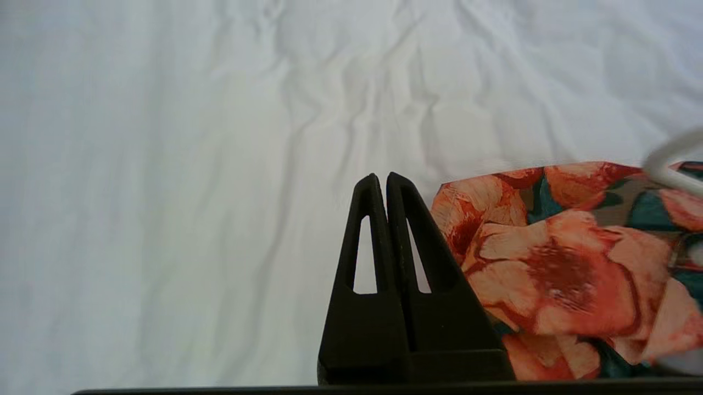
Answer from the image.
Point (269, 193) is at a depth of 31 centimeters.
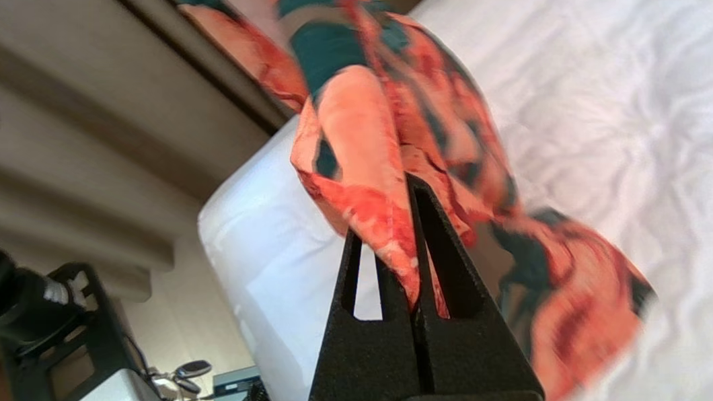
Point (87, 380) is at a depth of 58 centimeters.
